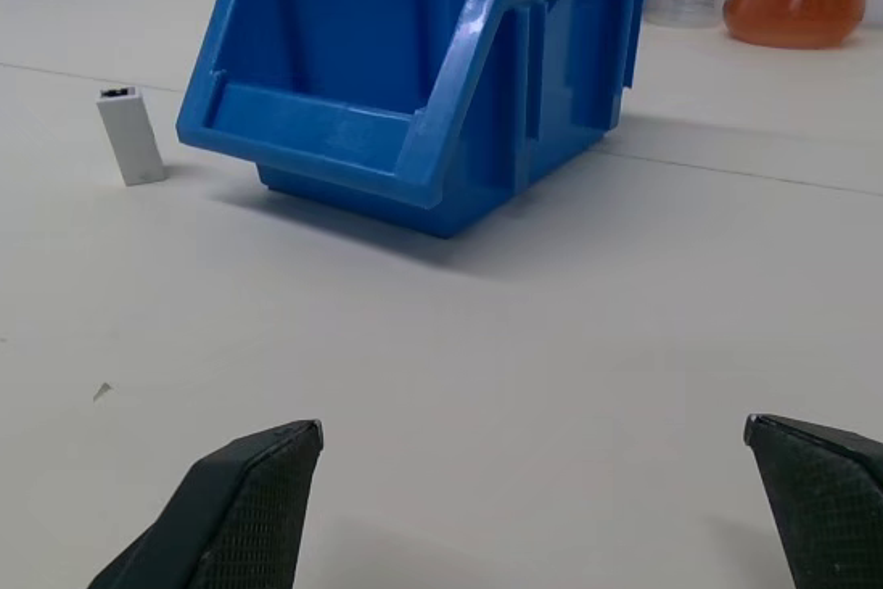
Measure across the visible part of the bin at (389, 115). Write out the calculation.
True span ≈ 18.1 cm
Endpoints: (180, 115), (618, 115)
Span in the image = 618 - 180 = 438 px
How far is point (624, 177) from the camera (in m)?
0.271
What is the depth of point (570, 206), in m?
0.247
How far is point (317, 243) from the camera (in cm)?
22.6
